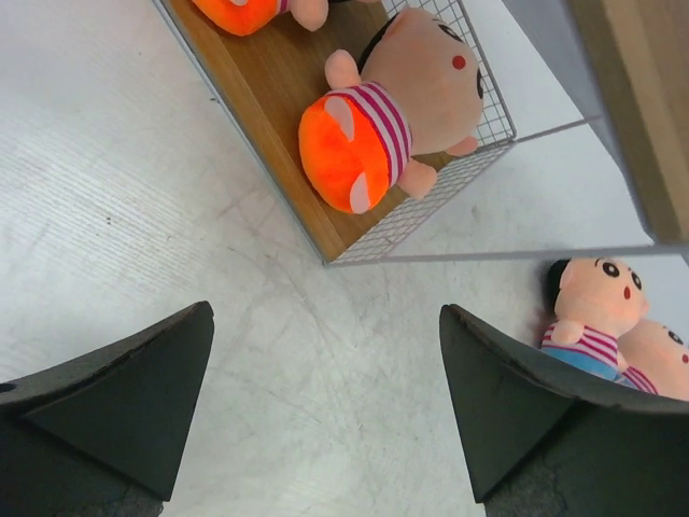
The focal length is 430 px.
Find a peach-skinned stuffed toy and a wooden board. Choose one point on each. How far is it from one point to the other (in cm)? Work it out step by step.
Peach-skinned stuffed toy: at (412, 102), depth ≈ 29.7 cm
Wooden board: at (266, 74), depth ≈ 32.3 cm
Difference across the image ≈ 11.2 cm
Depth difference = 32.3 − 29.7 = 2.6 cm
Total distance = √(difference across the image² + depth difference²) = √(11.2² + 2.6²) = 11.5 cm
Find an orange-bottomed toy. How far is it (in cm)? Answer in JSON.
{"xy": [238, 16], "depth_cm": 26.9}
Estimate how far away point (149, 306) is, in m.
0.284
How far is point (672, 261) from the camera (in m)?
0.758
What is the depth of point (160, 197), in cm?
29.1
